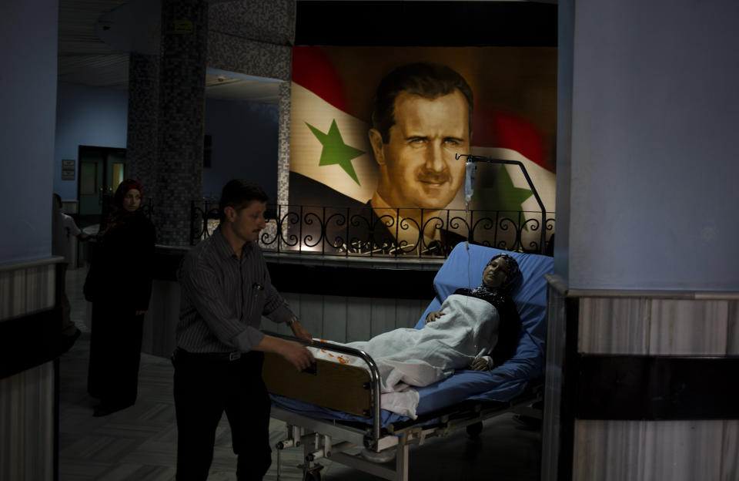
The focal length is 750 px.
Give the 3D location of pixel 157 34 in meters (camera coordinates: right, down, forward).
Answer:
(-3.08, -2.99, 10.81)

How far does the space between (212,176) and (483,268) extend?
571 inches

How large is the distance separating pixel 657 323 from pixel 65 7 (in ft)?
28.8

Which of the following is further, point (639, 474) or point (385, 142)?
point (385, 142)

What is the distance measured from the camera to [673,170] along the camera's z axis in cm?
255

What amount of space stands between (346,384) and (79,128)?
15.7 metres

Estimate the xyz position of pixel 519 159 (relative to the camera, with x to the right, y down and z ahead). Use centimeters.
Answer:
(209, -112, 1039)

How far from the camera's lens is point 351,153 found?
1075 centimetres

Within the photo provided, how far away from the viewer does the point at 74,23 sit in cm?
1027

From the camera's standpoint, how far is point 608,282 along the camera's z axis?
8.45 ft

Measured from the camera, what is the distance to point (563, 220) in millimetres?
2760

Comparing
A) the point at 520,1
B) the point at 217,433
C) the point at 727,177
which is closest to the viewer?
the point at 727,177

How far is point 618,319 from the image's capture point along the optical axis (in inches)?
101

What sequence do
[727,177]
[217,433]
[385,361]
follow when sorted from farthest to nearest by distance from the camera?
[217,433] > [385,361] > [727,177]

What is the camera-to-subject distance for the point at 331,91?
10.8 metres

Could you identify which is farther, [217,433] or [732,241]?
[217,433]

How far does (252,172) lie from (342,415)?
53.5 feet

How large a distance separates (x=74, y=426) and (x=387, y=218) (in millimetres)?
6269

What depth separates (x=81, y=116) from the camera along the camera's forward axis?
679 inches

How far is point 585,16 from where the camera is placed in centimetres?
254

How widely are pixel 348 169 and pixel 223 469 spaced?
22.9ft

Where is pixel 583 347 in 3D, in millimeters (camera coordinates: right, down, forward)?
(737, 366, 2561)

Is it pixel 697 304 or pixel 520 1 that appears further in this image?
pixel 520 1
